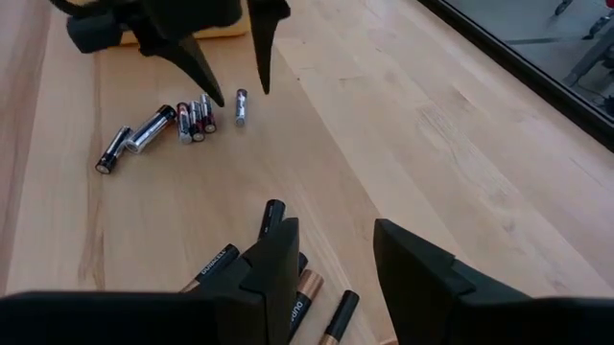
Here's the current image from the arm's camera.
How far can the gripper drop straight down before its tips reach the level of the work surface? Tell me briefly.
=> The tips are 99 mm up.
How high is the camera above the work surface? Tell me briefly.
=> The camera is at 193 mm.
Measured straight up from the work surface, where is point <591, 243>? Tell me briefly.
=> Its height is 0 mm.
